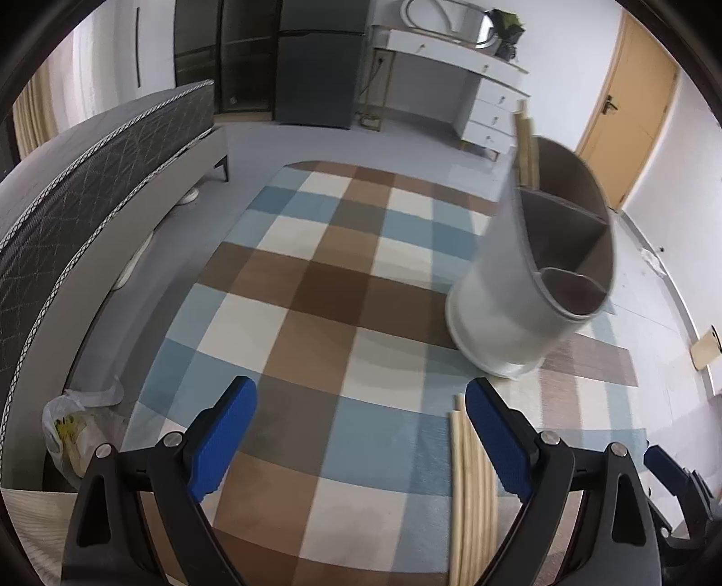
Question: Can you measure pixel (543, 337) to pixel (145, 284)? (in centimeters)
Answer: 86 centimeters.

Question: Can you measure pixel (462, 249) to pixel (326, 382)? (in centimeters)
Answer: 23 centimeters.

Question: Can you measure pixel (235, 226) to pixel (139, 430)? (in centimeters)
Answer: 24 centimeters.

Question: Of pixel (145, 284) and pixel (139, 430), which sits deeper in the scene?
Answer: Pixel (145, 284).

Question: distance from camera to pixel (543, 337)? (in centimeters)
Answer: 16 centimeters.

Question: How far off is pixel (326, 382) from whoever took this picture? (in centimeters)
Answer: 20 centimeters.

